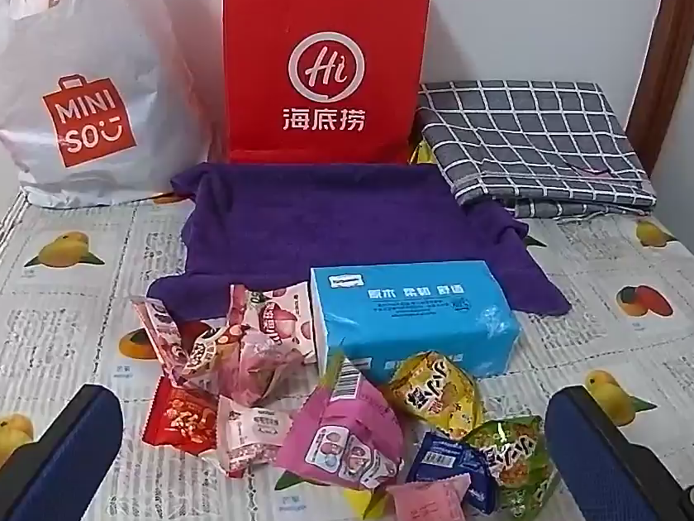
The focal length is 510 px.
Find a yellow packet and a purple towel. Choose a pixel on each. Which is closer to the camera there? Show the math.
Yellow packet: pixel (435, 390), depth ≈ 34.0 cm
Purple towel: pixel (328, 225), depth ≈ 55.6 cm
Compare the depths: 34.0 < 55.6
Closer to the camera: yellow packet
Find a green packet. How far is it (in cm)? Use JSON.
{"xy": [514, 465], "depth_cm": 29.4}
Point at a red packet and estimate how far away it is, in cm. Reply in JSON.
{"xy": [183, 419], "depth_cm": 31.5}
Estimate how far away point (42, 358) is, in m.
0.375
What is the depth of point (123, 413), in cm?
34.7
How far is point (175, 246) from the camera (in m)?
0.512
